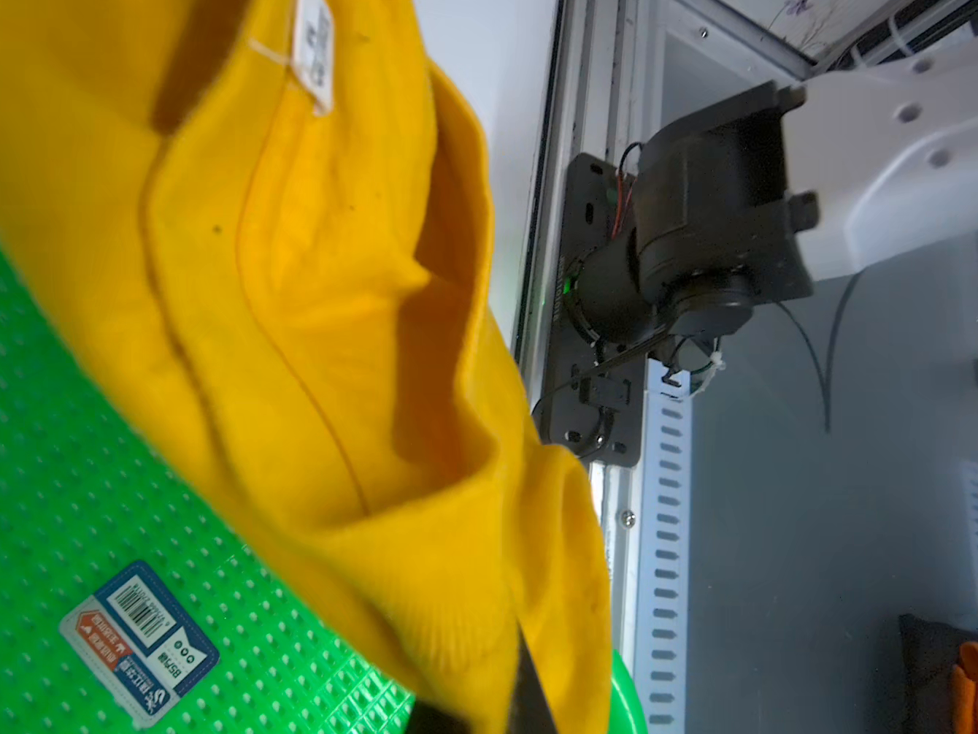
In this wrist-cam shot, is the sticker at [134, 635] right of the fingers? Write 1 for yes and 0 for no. 0
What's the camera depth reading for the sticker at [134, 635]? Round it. 20 centimetres.
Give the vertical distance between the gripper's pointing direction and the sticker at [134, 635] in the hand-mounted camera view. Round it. Down: 10 centimetres.
